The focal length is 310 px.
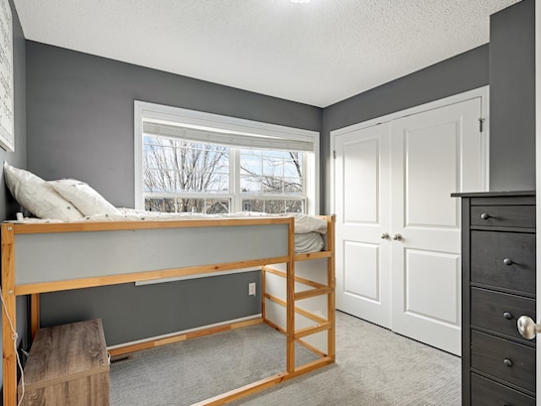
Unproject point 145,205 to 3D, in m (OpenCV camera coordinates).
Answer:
(-1.12, 0.03, 2.75)

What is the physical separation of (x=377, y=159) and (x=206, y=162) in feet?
5.56

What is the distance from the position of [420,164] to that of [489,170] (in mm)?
626

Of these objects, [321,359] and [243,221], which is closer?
[243,221]

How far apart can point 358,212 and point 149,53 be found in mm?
2410

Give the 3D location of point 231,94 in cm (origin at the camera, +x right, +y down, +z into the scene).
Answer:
(-39, -107, 308)

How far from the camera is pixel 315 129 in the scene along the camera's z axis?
146 inches

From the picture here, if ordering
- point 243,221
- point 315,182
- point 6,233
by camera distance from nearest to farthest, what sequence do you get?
point 6,233 < point 243,221 < point 315,182

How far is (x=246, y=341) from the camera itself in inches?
105

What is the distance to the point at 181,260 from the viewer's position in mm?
1662

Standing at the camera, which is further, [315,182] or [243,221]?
[315,182]

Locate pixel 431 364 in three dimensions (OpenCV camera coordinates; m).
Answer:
(1.18, 1.19, 2.29)

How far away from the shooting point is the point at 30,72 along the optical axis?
2182 millimetres

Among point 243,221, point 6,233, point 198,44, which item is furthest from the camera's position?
point 198,44

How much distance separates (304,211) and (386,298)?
4.27 ft

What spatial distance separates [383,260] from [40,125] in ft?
10.1

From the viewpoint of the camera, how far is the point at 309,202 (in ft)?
12.2

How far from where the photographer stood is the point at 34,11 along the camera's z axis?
1.88m

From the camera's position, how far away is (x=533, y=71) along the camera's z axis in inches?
73.6

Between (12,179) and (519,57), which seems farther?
(519,57)

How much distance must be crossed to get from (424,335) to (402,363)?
50 cm

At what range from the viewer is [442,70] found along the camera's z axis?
259cm

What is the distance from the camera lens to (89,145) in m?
2.39
